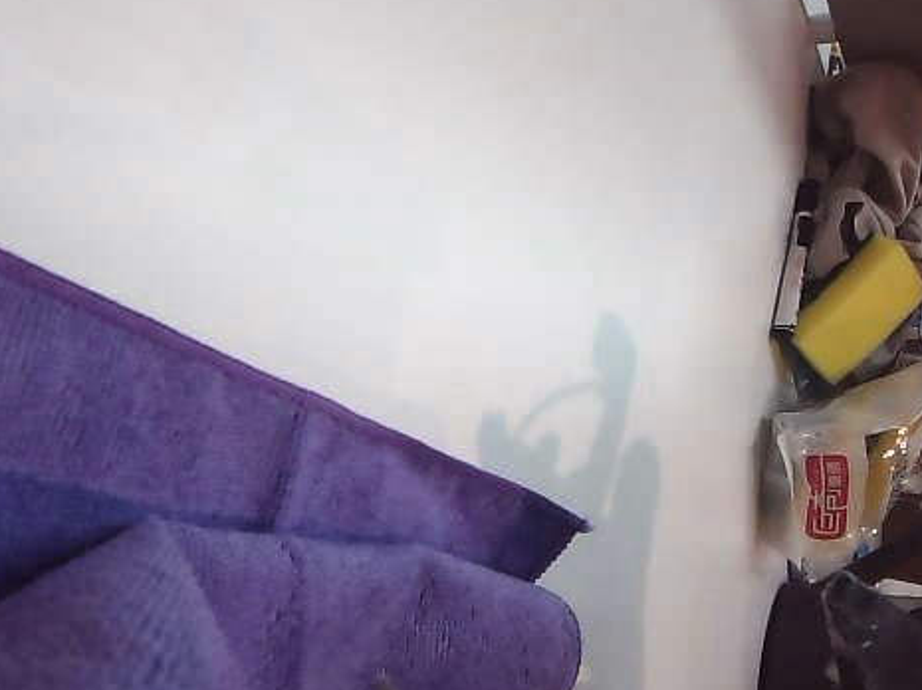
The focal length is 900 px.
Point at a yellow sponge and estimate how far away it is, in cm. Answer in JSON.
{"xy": [861, 308], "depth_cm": 70.1}
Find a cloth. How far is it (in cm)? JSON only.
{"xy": [2, 429], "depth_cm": 16.5}
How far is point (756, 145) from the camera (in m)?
0.62
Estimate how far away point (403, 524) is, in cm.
28.4
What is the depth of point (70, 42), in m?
0.18
